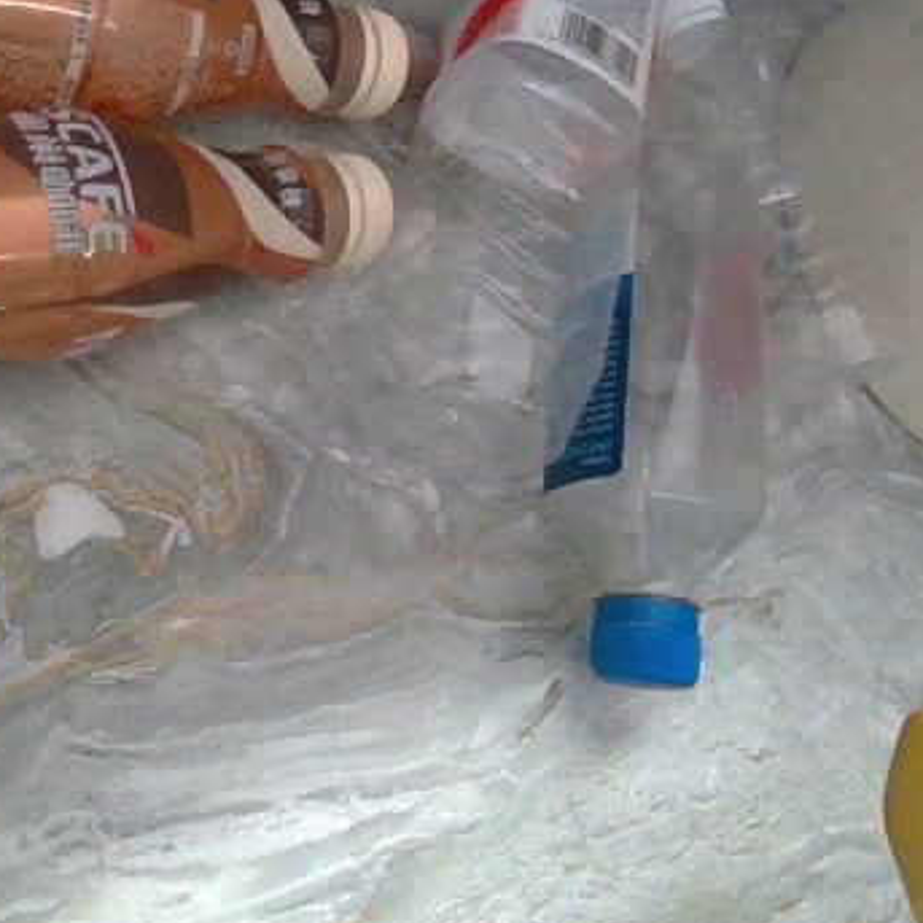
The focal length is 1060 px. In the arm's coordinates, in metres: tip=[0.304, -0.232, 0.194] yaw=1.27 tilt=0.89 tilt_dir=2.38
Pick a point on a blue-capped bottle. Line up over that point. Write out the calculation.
Blue-capped bottle: pixel (647, 410)
Where the gripper would land: (13, 755)
Offset right in the picture ≈ 0.159 m
Offset up in the picture ≈ 0.093 m
Picture right, in the arm's axes = (cos(yaw), sin(yaw)) = (cos(1.27), sin(1.27)) = (0.296, 0.955)
Picture up, in the arm's axes = (-sin(yaw), cos(yaw)) = (-0.955, 0.296)
Move = offset right × picture right + offset up × picture up = 0.159 × (0.296, 0.955) + 0.093 × (-0.955, 0.296) = (-0.042, 0.179) m
New position = tip + move = (0.304, -0.232) + (-0.042, 0.179) = (0.262, -0.053) m
Length of the move = √((-0.042)² + 0.179²) = 0.184 m
Lined up to begin with (within 0.02 m)? 0.184 ≥ 0.02, so no
